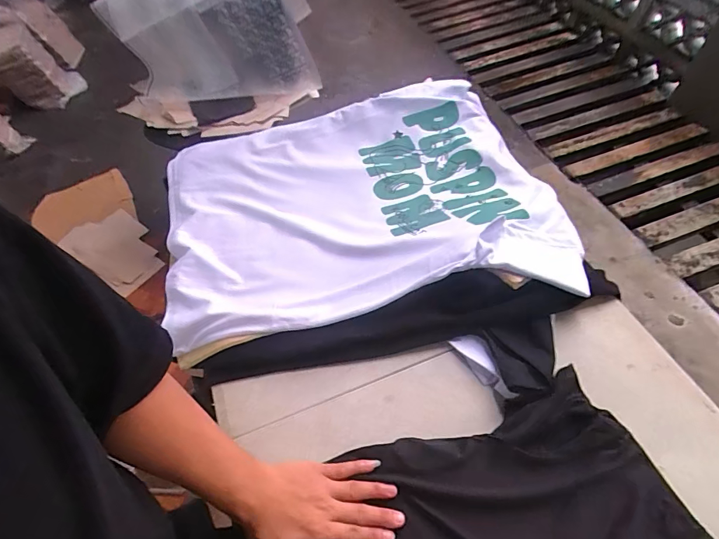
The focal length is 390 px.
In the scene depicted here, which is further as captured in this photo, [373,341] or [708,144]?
[708,144]

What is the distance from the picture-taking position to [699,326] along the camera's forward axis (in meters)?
1.326

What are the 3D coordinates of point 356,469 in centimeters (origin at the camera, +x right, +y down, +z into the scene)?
(-0.4, 24.3, 47.9)

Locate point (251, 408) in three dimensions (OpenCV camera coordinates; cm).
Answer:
(-14.8, 19.1, 54.2)

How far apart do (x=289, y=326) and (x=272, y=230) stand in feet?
0.668

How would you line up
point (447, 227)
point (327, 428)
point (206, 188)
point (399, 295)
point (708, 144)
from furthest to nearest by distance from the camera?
point (708, 144), point (206, 188), point (447, 227), point (399, 295), point (327, 428)

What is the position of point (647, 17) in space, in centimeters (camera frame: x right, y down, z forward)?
(146.4, -128.3, 199.9)

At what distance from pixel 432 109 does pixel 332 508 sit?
0.733 meters

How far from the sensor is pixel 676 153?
72.51 inches

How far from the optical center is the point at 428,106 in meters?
0.819

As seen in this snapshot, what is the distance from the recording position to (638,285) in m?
1.410

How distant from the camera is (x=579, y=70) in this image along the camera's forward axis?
2.331 m

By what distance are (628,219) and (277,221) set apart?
5.297ft

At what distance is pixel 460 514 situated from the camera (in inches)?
17.59

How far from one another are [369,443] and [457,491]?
0.116 metres

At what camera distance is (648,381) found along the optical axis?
523 mm

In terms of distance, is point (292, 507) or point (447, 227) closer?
point (292, 507)

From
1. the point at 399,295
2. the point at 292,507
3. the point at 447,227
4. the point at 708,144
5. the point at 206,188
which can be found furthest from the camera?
the point at 708,144

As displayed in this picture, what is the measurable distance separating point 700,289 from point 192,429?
173.8 centimetres

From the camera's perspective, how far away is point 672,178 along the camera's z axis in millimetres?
1755

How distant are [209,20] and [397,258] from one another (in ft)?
4.136

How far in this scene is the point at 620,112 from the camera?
2.077 meters

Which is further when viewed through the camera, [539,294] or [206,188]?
[206,188]
